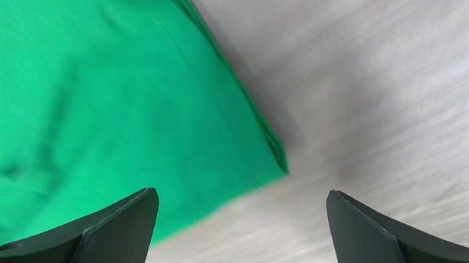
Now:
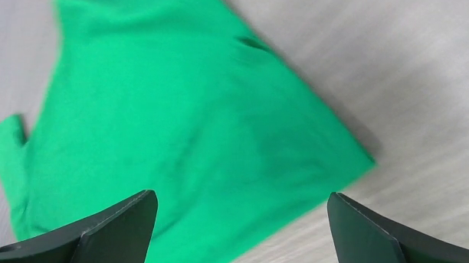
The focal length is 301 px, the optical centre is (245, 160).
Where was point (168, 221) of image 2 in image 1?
hidden
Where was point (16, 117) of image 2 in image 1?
out of view
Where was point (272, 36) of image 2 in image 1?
out of view
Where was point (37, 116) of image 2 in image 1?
out of view
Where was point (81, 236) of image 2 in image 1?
on the gripper
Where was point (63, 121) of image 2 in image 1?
out of view
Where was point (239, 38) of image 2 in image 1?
out of view
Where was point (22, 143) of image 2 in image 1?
out of view
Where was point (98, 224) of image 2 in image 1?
on the gripper
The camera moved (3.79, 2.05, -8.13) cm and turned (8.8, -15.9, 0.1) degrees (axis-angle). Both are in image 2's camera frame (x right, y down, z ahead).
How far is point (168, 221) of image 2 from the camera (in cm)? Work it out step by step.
Same point in image 1: hidden, so can't triangulate
Depth ~ 31.3 cm
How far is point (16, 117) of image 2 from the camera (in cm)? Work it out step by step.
Same point in image 1: out of view, so can't triangulate
Depth ~ 45.5 cm
